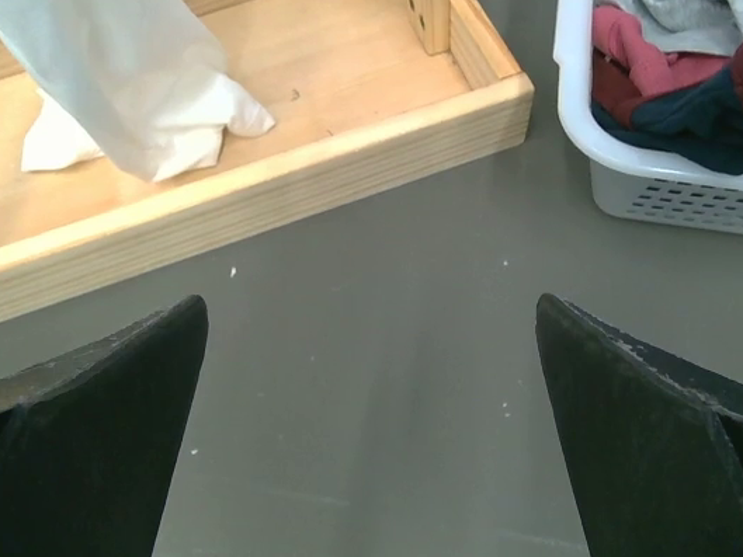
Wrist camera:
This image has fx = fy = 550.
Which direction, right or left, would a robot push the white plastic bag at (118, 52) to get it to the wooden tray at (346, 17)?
right

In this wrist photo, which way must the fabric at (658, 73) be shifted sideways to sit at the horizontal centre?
left

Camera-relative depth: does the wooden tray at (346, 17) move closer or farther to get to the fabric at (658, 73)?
closer

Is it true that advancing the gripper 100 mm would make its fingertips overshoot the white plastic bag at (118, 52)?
no

